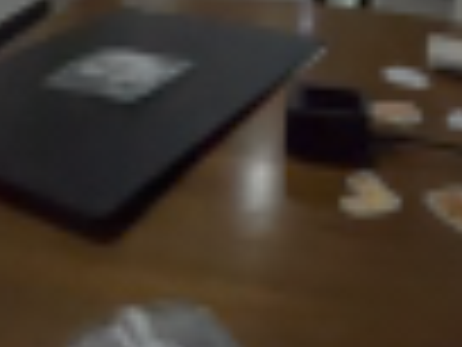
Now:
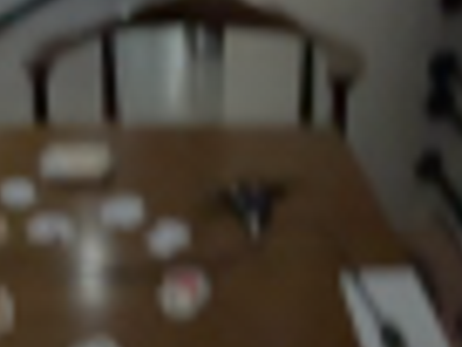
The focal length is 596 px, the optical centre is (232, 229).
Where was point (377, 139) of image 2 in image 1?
out of view
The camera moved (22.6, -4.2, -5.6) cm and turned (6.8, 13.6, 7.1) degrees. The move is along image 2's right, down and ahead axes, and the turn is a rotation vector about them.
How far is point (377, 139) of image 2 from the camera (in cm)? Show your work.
Same point in image 1: out of view, so can't triangulate
Estimated depth ≈ 159.4 cm
